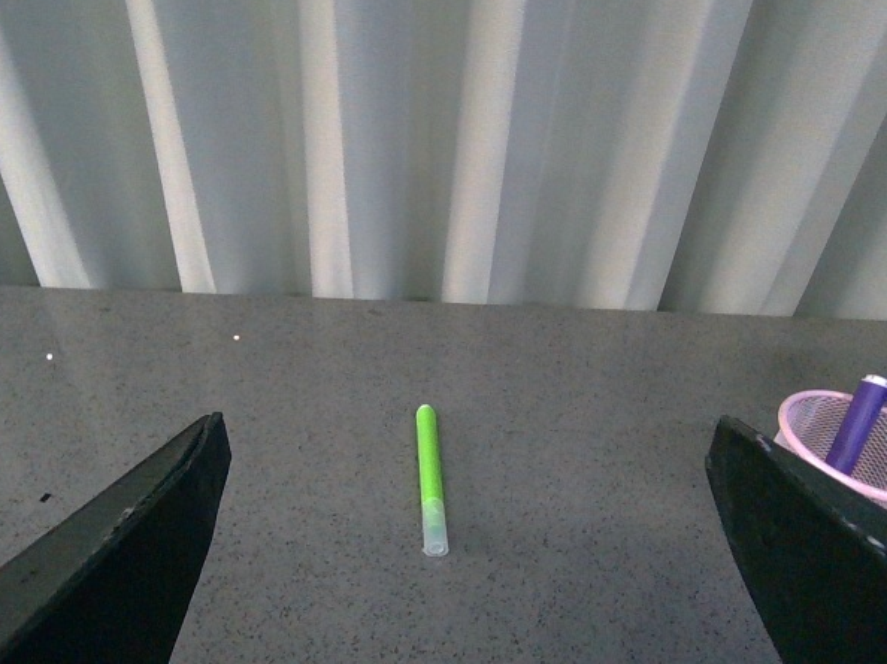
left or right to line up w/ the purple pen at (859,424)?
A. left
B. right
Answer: B
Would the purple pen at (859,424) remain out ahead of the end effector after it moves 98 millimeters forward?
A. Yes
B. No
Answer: A
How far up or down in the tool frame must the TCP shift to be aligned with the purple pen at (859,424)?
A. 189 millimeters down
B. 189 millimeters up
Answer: A
